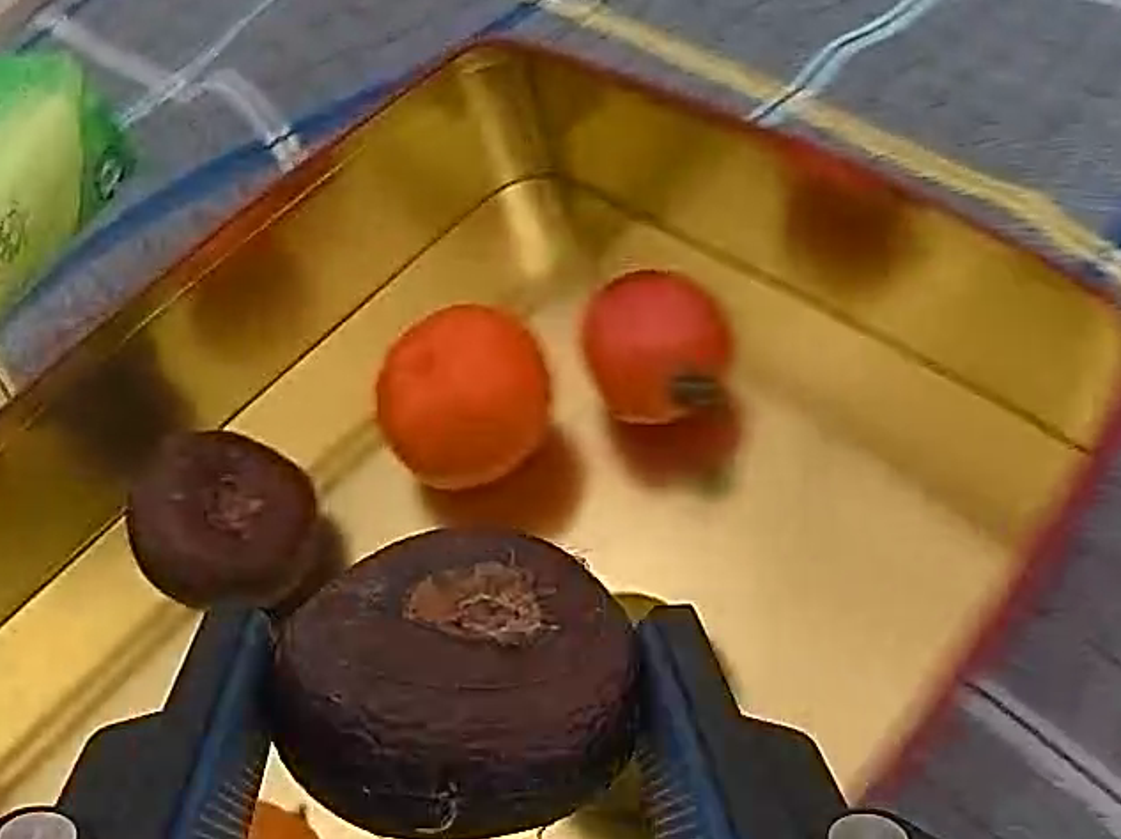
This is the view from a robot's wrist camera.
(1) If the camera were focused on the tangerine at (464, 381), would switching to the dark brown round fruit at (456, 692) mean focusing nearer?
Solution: Yes.
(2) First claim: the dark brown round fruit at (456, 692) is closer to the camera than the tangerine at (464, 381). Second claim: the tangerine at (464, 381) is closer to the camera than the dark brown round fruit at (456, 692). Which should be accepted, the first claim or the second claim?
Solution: The first claim.
